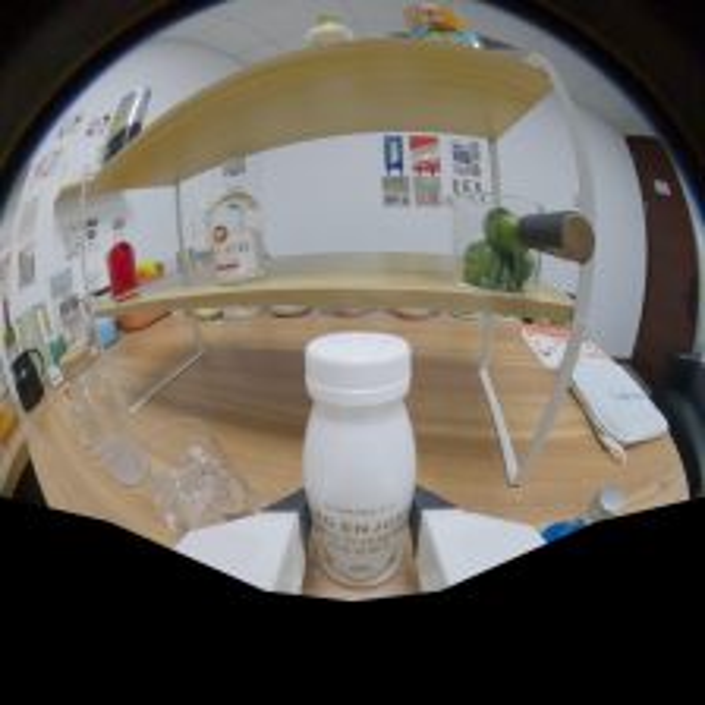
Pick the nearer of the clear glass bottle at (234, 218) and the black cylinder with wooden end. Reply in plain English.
Between the clear glass bottle at (234, 218) and the black cylinder with wooden end, the one more in the foreground is the black cylinder with wooden end.
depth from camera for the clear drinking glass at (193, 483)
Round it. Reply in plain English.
The range from the camera to the clear drinking glass at (193, 483) is 0.14 m.
